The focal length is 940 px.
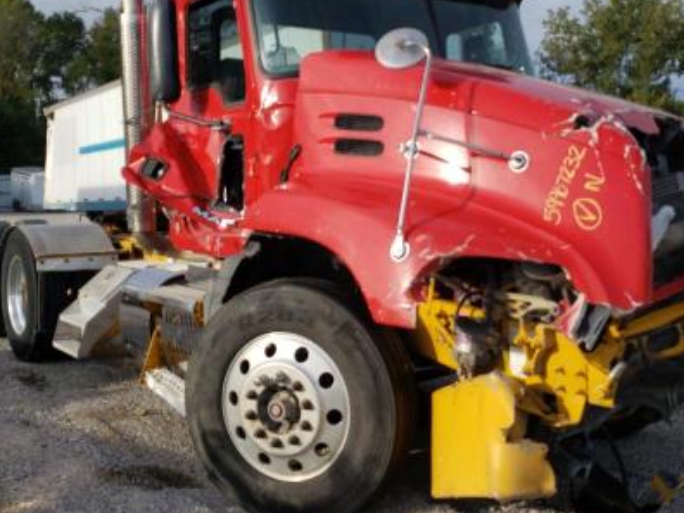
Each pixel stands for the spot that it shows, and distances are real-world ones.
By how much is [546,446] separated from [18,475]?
2751 millimetres

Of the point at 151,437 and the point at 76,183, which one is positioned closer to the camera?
the point at 151,437

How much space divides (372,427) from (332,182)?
1.10 m

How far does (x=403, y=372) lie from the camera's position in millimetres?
3941

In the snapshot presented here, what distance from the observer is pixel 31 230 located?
7698mm

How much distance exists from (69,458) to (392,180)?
2.45m

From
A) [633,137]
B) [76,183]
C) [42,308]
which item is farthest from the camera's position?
[76,183]

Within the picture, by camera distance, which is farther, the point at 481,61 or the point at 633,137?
the point at 481,61

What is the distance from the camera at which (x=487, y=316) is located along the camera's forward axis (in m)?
3.64

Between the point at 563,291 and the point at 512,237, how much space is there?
0.28 meters

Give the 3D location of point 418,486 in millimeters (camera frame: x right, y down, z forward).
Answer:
(379, 1120, 4642)

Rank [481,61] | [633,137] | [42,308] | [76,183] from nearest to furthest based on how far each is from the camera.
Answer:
[633,137] → [481,61] → [42,308] → [76,183]

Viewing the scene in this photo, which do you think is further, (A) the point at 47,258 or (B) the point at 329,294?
(A) the point at 47,258

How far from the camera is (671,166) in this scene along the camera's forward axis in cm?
408

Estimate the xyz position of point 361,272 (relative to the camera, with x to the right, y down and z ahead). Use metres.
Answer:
(0.08, 0.06, 3.82)

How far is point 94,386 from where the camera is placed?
6.87m

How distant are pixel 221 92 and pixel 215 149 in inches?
13.0

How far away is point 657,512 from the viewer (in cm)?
434

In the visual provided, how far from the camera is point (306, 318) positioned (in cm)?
407

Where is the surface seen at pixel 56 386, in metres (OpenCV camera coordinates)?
(-2.04, 0.92, 6.91)

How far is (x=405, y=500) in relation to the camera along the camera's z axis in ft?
14.6

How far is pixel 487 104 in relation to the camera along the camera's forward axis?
3784mm

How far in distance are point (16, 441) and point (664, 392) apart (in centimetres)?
358
